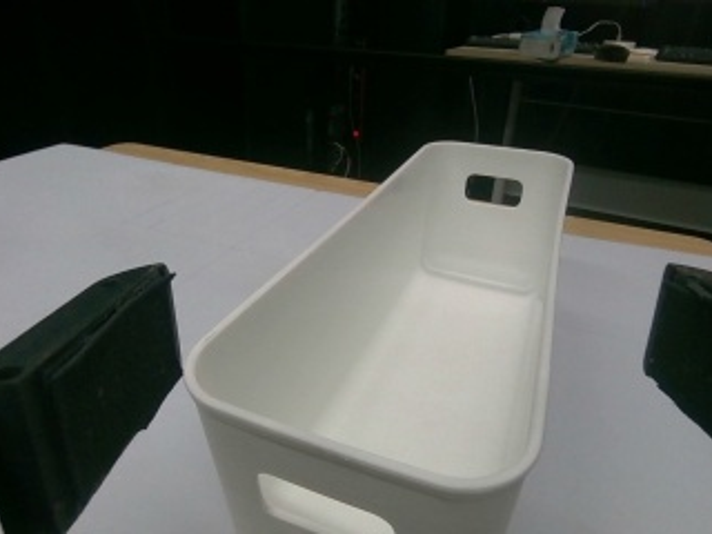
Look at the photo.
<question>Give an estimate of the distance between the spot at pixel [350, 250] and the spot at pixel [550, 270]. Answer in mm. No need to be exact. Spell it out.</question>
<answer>ninety-three millimetres</answer>
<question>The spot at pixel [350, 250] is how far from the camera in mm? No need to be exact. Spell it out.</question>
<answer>two hundred thirty-six millimetres</answer>
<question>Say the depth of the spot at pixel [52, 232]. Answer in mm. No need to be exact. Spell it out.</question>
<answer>four hundred twenty-eight millimetres</answer>
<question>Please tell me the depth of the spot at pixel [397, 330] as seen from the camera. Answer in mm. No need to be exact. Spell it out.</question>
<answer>three hundred seven millimetres</answer>
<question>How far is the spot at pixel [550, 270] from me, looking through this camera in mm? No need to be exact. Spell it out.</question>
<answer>one hundred eighty-eight millimetres</answer>
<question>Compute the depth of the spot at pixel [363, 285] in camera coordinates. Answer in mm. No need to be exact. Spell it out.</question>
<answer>two hundred sixty-three millimetres</answer>
